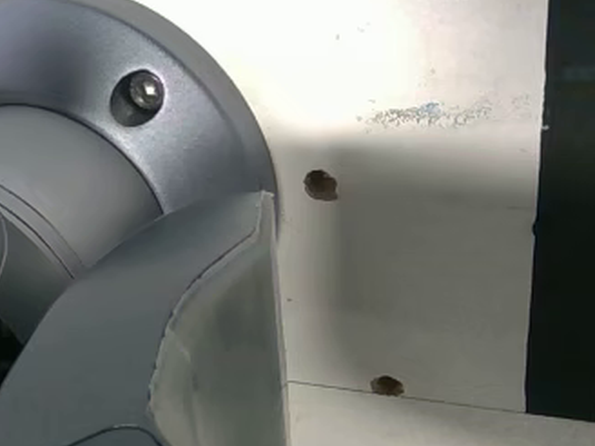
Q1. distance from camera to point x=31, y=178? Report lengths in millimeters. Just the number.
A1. 145

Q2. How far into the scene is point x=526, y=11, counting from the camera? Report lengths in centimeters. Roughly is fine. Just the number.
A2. 15

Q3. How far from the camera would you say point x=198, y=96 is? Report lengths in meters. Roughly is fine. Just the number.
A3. 0.17

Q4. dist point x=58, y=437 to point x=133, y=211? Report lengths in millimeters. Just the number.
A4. 94

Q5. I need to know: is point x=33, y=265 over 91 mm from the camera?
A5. yes

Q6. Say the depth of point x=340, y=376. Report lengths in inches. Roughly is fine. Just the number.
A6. 9

